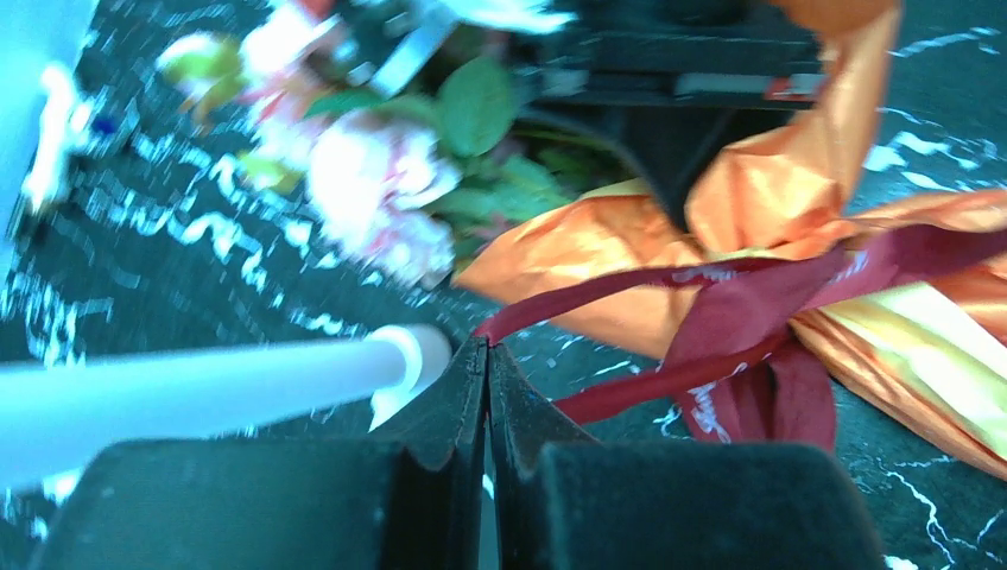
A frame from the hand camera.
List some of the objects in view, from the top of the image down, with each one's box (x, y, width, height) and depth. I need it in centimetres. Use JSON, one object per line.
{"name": "flower bouquet", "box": [158, 0, 475, 287], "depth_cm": 20.5}
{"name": "white cylindrical tube", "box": [0, 325, 451, 163], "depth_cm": 11.1}

